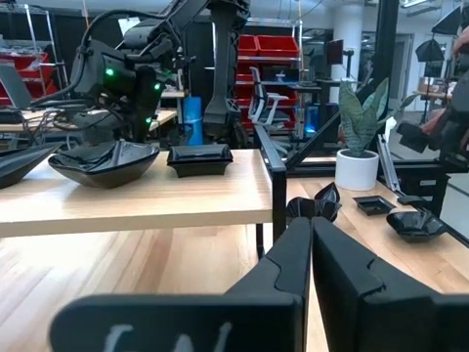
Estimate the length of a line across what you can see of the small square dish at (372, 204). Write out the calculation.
Real size ≈ 6.6 cm
Edge pixels: (358, 207), (391, 203)
Apparent size = √((391 - 358)² + (207 - 203)²) = 33 px
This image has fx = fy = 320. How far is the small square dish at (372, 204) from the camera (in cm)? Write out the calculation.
Distance = focal length · real size / apparent size = 320 · 6.6 / 33 = 64.0 cm
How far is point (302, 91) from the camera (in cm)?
345.4
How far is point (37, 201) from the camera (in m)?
0.250
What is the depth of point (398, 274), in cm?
6.7
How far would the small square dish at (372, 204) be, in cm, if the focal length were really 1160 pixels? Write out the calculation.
Distance = focal length · real size / apparent size = 1160 · 6.6 / 33 = 232.0 cm
